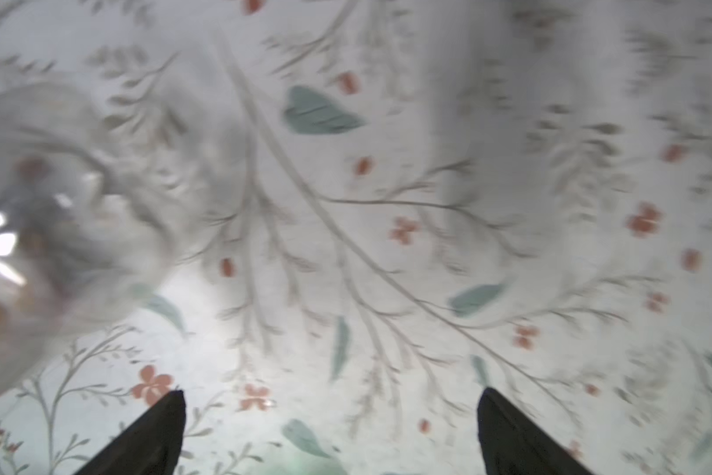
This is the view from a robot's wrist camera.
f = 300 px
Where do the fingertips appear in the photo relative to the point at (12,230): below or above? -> below
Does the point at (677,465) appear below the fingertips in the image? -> yes
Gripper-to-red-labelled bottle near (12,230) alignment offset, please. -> left: 12.1 centimeters, up: 3.9 centimeters
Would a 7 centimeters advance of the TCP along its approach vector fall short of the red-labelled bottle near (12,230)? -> no
